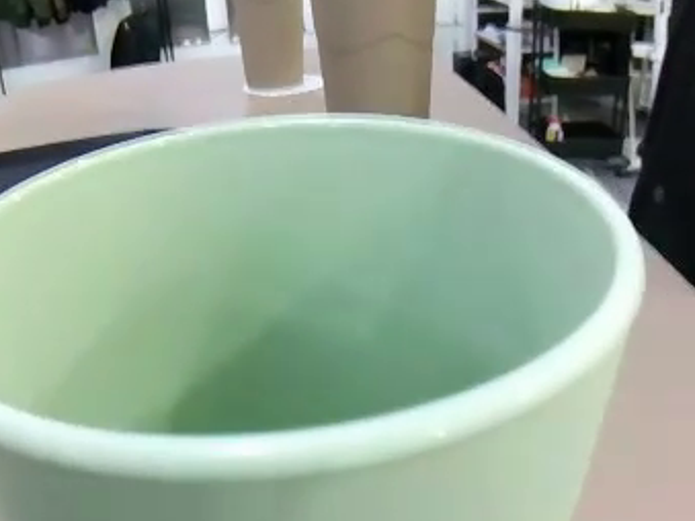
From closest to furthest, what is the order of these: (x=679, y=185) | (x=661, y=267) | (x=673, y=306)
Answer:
(x=673, y=306) → (x=661, y=267) → (x=679, y=185)

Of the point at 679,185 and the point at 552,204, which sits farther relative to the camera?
the point at 679,185

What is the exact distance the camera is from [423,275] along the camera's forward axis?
0.375ft

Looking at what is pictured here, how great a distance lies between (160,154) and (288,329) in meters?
0.036

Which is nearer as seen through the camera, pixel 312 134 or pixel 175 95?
pixel 312 134

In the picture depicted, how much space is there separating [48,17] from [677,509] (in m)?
4.111

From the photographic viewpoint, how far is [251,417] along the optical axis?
0.128 metres

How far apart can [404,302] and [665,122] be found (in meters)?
0.543

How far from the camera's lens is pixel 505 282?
0.104 metres

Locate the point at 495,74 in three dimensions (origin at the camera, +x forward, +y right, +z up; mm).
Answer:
(3196, 654, 828)

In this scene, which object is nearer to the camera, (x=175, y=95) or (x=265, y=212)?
(x=265, y=212)

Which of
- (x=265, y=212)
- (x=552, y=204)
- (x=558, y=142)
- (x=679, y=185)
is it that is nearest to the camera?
(x=552, y=204)

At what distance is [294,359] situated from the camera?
0.410ft

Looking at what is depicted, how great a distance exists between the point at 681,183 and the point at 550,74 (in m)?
2.494

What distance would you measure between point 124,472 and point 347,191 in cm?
7.1

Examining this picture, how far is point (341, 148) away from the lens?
112mm

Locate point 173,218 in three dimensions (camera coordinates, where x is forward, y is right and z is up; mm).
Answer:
(110, -26, 7)

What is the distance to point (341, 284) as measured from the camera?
0.393 feet

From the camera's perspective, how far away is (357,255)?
11.8cm

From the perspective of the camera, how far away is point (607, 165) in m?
3.034

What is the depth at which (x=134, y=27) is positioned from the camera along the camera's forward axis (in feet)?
12.397

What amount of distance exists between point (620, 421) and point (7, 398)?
0.261 meters

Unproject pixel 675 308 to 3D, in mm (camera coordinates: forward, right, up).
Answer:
(365, 173, -22)
